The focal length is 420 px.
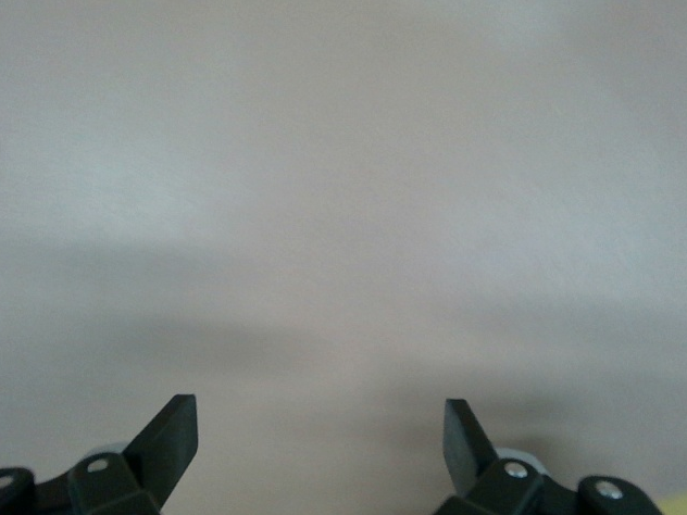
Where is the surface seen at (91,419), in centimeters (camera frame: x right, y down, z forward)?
(-22.6, 14.6, 37.5)

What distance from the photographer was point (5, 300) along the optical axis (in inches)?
14.76

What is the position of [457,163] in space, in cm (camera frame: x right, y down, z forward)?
(9.8, -8.1, 36.4)

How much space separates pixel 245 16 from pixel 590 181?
0.333 m

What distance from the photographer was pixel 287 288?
14.52 inches

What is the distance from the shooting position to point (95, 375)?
14.74 inches

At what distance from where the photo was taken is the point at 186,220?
37.0cm

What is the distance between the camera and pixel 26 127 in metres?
0.372

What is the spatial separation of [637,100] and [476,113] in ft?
0.458

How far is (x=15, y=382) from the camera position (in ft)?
1.234

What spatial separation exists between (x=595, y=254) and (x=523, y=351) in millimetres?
105

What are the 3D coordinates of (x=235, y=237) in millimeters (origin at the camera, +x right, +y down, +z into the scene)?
(-94, -17, 369)

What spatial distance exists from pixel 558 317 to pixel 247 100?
331 millimetres

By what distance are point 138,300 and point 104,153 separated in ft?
0.434

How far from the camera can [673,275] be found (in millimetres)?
361

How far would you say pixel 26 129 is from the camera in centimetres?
37.2

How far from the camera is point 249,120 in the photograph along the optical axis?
367 mm

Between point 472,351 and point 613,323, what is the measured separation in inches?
4.96
